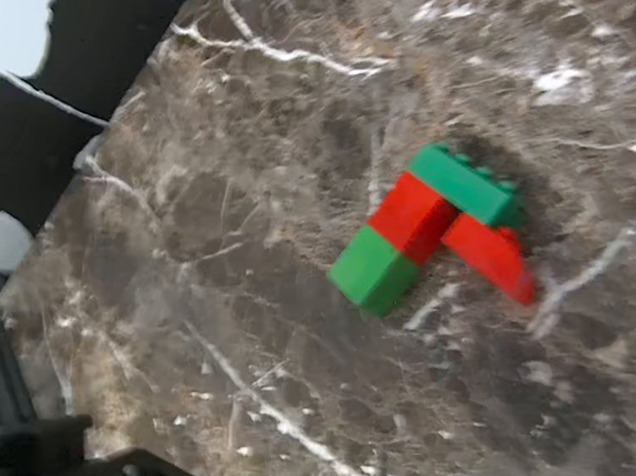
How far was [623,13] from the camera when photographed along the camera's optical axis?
33.9 centimetres

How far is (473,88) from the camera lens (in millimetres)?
376

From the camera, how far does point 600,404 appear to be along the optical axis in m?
0.282

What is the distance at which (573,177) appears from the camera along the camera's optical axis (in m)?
0.324

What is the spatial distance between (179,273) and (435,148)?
24.5 cm

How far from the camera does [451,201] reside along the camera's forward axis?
32.6cm

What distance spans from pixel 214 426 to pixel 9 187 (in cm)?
41.3

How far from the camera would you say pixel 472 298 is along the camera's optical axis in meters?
0.333

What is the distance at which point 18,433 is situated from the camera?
178 millimetres

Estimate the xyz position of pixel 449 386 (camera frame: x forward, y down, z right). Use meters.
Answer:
(0.324, 0.080, 0.074)

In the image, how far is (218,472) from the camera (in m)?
0.392

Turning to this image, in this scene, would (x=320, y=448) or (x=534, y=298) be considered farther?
(x=320, y=448)

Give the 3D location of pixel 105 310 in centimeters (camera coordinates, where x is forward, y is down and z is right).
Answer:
(51.8, 6.5, -20.0)

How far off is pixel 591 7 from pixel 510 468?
0.829 ft

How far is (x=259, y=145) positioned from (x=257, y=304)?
0.128 m

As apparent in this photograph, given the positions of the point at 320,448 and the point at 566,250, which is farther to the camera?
the point at 320,448

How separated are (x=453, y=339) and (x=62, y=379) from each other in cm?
38.1

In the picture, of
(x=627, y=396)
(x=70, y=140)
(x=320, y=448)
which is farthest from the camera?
(x=70, y=140)

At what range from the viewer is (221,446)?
398mm

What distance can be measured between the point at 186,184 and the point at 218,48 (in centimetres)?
13.0

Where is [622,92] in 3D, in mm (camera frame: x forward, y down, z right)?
(324, -73, 166)

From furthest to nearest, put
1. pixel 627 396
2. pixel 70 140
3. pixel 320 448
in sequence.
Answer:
pixel 70 140 > pixel 320 448 > pixel 627 396

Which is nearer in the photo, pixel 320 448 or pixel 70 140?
pixel 320 448
